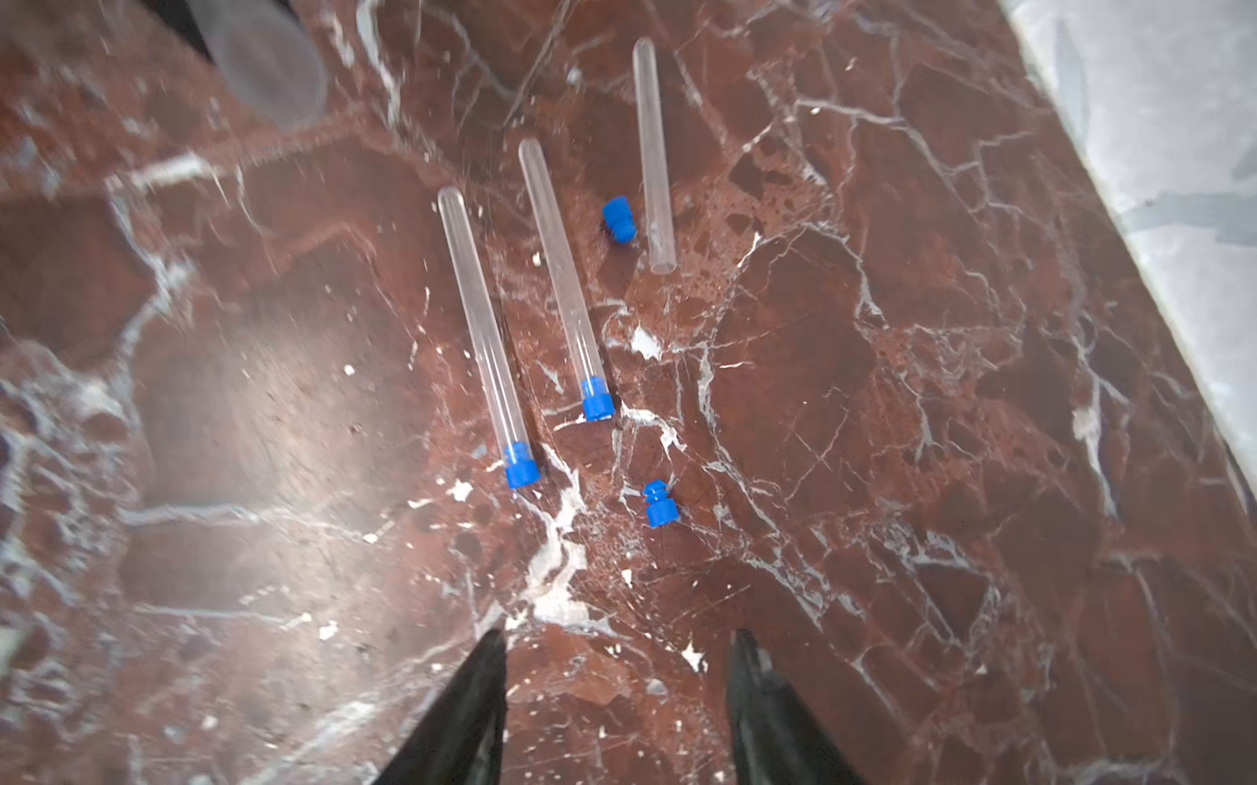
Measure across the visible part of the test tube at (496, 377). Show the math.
Physical size: about 16.0 cm
Edges: (445, 187), (525, 485)
Size in pixels = sqrt((525 - 445)^2 + (485 - 187)^2) = 309 px
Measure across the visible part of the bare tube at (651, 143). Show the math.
Physical size: about 15.6 cm
Edges: (641, 39), (664, 273)
Size in pixels = sqrt((664 - 641)^2 + (273 - 39)^2) = 235 px
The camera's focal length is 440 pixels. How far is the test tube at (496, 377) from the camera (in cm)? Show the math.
Depth = focal length * physical size / size in pixels = 440 * 16.0 / 309 = 22.8 cm
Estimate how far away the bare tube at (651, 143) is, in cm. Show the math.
Depth = focal length * physical size / size in pixels = 440 * 15.6 / 235 = 29.2 cm
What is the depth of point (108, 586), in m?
0.198
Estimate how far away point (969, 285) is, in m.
0.296
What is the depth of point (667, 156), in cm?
28.4
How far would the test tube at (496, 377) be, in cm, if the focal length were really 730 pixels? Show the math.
Depth = focal length * physical size / size in pixels = 730 * 16.0 / 309 = 37.8 cm
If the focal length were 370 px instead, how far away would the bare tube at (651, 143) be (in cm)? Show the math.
Depth = focal length * physical size / size in pixels = 370 * 15.6 / 235 = 24.6 cm
